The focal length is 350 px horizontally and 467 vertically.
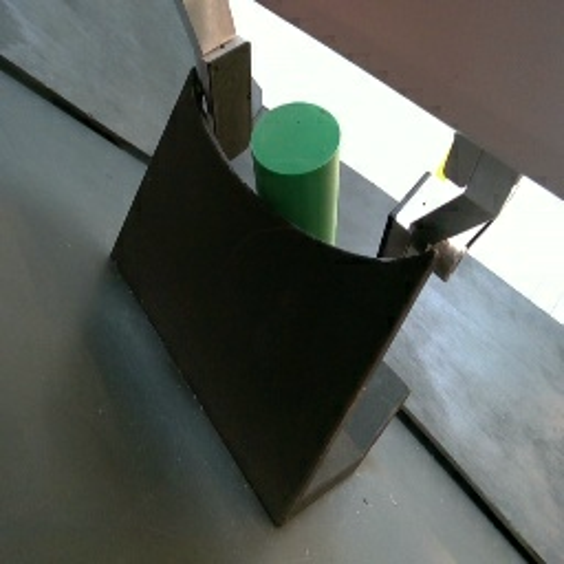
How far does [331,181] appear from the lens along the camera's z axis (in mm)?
122

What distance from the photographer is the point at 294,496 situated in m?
0.102

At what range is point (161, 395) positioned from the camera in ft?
0.366

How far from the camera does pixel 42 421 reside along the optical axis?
76mm

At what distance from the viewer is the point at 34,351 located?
0.294 ft

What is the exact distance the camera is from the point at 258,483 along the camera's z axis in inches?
4.25

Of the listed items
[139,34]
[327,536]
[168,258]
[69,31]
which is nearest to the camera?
[327,536]

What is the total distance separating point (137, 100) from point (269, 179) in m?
0.318

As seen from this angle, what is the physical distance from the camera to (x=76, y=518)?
0.066 m

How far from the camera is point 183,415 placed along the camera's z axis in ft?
0.367

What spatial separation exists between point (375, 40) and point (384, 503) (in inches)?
5.87

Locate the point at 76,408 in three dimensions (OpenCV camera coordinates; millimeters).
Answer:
(-50, 23, 85)

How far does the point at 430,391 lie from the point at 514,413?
7.2 centimetres

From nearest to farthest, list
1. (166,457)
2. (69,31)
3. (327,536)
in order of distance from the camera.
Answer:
(166,457) < (327,536) < (69,31)

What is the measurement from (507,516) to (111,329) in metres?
0.291

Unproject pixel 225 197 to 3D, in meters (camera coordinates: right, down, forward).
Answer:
(-0.019, -0.025, 0.130)

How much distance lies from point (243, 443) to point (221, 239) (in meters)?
0.055

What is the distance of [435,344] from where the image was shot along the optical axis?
1.096 ft

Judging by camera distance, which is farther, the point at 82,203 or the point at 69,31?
the point at 69,31

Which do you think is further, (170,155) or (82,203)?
(82,203)

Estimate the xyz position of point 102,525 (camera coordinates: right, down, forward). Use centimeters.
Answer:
(-3.5, 3.6, 6.9)

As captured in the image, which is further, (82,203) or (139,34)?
(139,34)

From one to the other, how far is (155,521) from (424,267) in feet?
0.267
